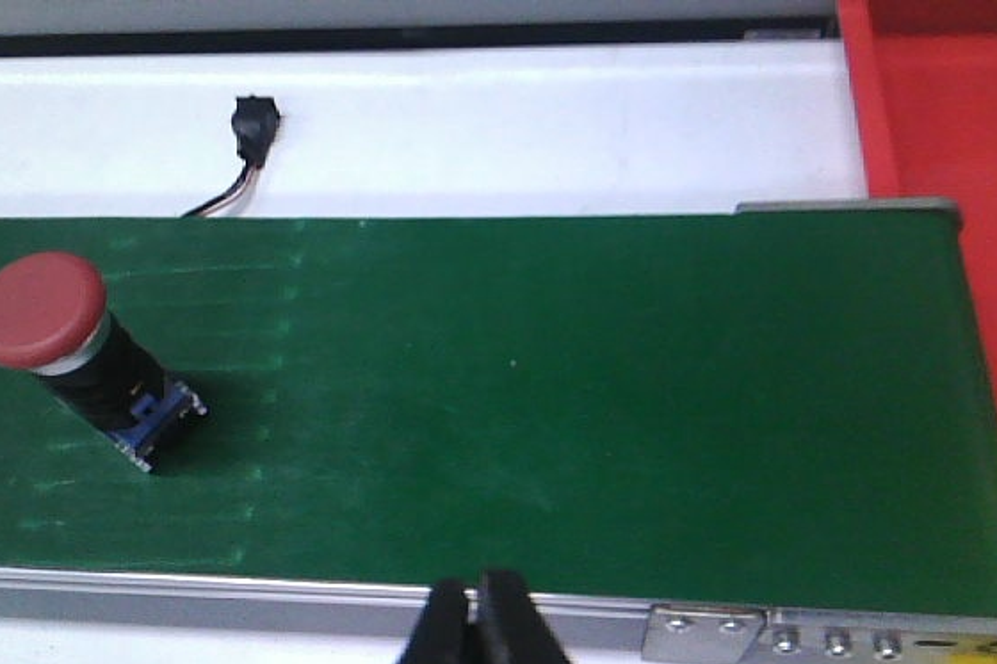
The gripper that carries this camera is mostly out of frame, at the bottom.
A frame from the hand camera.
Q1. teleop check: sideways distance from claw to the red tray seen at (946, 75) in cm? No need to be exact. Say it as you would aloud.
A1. Twenty-three centimetres right.

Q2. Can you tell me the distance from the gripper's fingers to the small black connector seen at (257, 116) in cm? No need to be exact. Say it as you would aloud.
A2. Forty centimetres.

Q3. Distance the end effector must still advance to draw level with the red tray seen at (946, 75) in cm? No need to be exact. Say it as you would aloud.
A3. Thirty-seven centimetres.

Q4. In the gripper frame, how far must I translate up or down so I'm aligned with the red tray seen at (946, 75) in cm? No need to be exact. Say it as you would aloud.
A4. Seven centimetres up.

